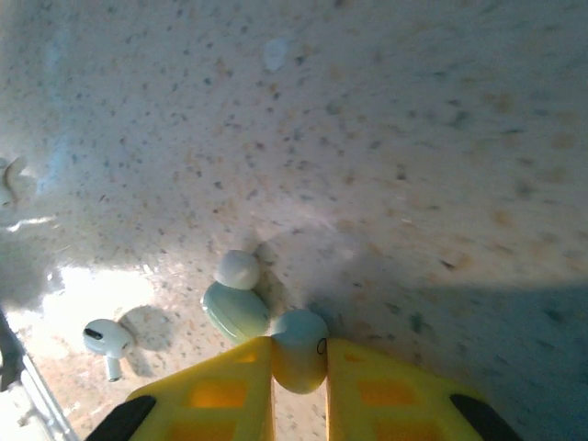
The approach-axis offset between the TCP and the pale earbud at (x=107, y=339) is 49 millimeters.
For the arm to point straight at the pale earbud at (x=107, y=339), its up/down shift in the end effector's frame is 42 millimeters down.
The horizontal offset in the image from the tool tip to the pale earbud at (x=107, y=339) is 84 millimeters to the left.
